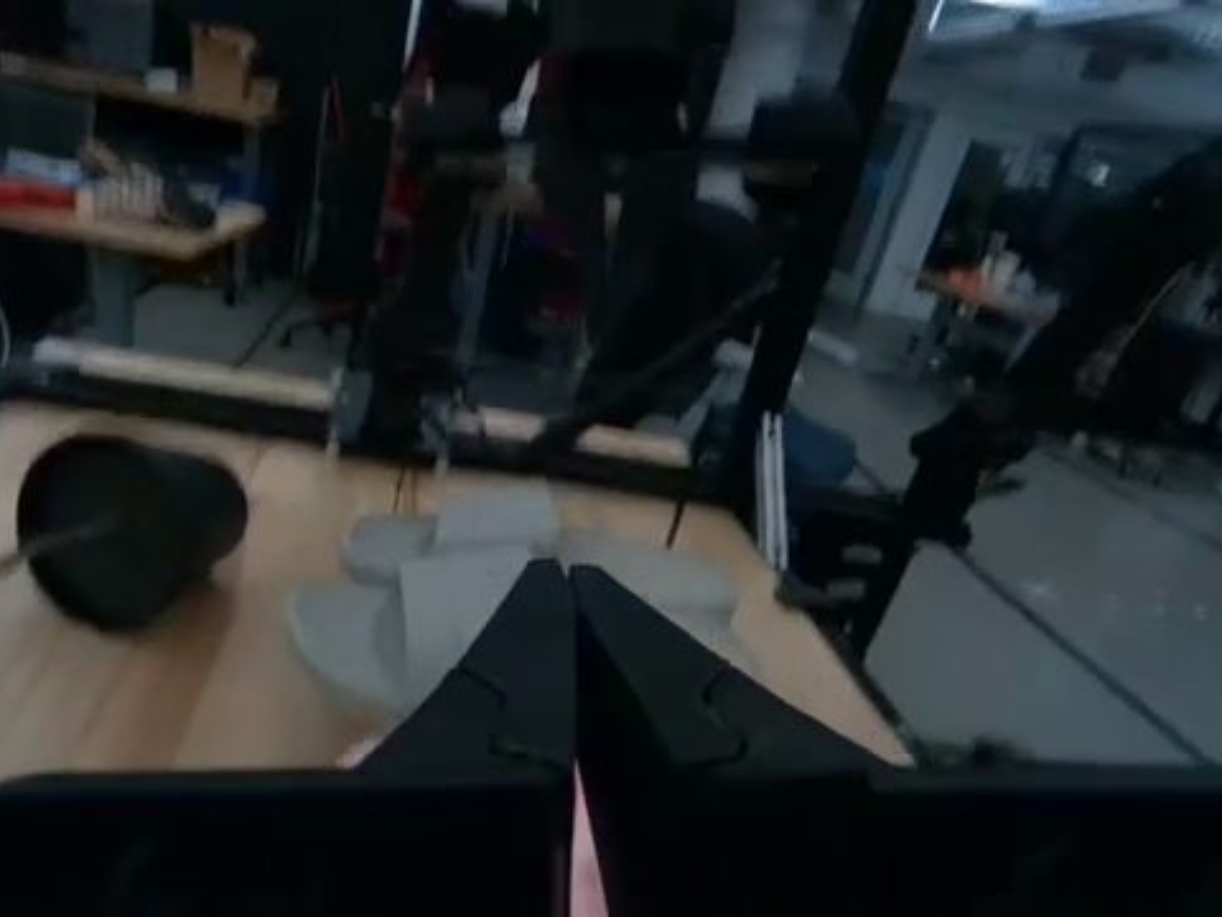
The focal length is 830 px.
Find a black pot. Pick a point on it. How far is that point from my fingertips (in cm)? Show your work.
Where the fingertips would meet: at (569, 611), depth ≈ 11.0 cm
Black pot: at (166, 500), depth ≈ 49.2 cm
Ahead = object depth - fingertip depth = 49.2 - 11.0 = 38.2 cm
Right of the fingertips ≈ -20.5 cm
Down from the fingertips ≈ 0.1 cm
Distance = √(ahead² + right² + down²) = √(38.2² + (-20.5)² + 0.1²) = 43.4 cm
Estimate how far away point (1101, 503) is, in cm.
412.4
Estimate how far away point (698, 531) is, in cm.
82.4
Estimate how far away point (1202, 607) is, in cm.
314.0
